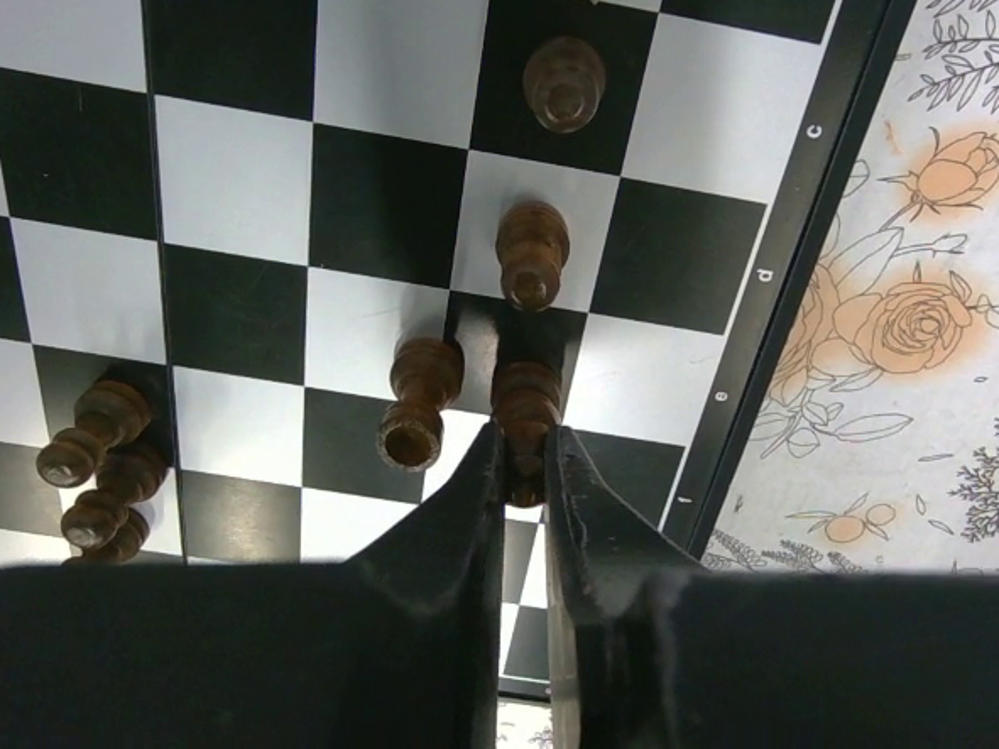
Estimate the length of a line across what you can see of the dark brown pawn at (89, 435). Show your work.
Physical size ≈ 2.7 cm
Edge pixels: (45, 480), (134, 391)
Apparent size = sqrt((134 - 45)^2 + (480 - 391)^2) = 126 px
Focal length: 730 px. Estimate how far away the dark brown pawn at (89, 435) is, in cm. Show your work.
Depth = focal length * physical size / apparent size = 730 * 2.7 / 126 = 15.6 cm
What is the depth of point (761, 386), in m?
0.173
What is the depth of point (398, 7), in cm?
13.5
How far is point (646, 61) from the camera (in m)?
0.139
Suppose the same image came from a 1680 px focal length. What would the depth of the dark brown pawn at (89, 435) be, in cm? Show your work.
Depth = focal length * physical size / apparent size = 1680 * 2.7 / 126 = 36.0 cm
